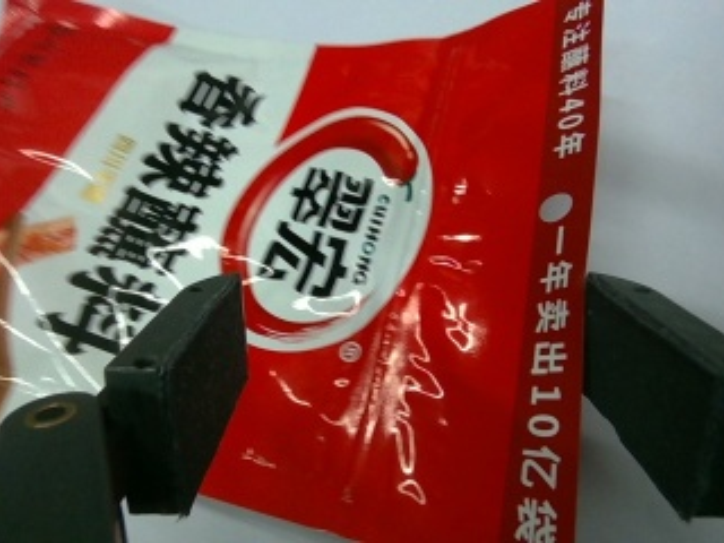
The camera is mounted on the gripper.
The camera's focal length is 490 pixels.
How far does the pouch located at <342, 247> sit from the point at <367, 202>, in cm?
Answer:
1.7 cm
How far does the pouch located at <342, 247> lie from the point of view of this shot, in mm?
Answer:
138 mm
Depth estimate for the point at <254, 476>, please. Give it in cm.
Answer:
11.1 cm
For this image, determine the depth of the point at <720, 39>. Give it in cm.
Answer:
16.9 cm
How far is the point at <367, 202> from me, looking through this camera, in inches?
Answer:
5.7 in
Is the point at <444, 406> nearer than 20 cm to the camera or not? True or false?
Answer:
true
